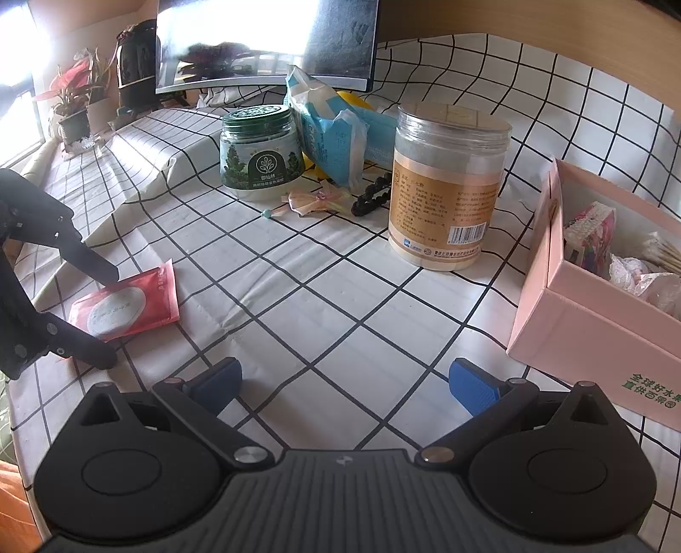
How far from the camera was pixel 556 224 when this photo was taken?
15.0 cm

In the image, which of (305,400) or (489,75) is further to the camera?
(489,75)

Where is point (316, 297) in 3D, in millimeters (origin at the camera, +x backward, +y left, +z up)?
(-196, 17, -11)

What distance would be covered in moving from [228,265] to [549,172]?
0.973ft

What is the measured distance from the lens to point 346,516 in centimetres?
4.0

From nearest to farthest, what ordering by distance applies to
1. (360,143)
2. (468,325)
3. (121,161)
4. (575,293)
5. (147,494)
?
1. (147,494)
2. (575,293)
3. (468,325)
4. (360,143)
5. (121,161)

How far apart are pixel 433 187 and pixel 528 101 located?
244 millimetres

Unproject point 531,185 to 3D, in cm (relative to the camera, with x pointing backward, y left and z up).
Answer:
(-29.1, -20.5, 10.3)

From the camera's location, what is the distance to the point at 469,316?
182 mm

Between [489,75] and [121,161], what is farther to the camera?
[121,161]

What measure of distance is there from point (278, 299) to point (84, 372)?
141 mm

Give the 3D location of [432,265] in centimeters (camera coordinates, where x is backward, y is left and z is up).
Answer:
(-21.2, -6.0, 1.0)

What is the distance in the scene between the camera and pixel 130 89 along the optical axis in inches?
24.45

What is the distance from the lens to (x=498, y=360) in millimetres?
158

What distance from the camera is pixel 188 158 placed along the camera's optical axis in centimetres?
32.4

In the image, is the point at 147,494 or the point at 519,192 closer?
the point at 147,494

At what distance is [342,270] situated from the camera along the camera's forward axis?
21.4 cm

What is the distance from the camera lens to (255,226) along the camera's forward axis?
257 mm

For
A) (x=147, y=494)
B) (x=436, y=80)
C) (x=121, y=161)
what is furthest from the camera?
(x=121, y=161)

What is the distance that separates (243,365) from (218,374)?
6.0cm

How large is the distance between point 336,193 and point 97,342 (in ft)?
0.74

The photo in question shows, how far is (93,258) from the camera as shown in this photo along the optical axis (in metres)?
0.17

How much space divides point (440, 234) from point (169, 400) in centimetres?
17.7
